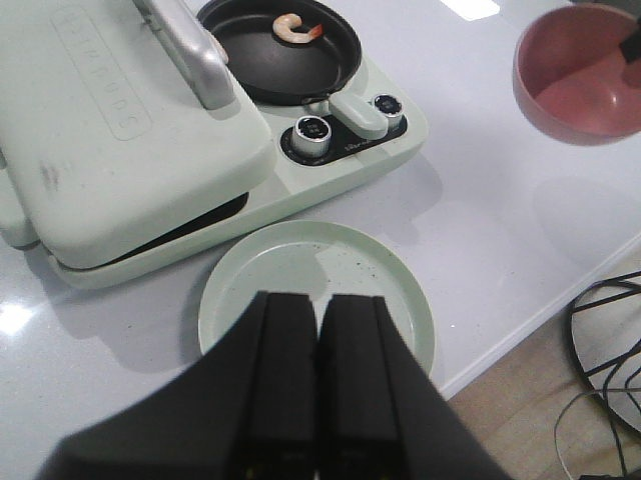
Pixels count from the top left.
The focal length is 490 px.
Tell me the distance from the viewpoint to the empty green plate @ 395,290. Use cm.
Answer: That's 42.5 cm.
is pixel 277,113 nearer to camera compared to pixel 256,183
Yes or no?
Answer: No.
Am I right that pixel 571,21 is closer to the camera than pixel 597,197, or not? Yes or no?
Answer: Yes.
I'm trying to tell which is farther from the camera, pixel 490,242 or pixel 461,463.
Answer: Pixel 490,242 sits farther back.
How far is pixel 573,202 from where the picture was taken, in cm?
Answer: 54.1 cm.
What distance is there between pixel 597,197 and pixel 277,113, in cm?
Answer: Somewhere around 36.9 cm.
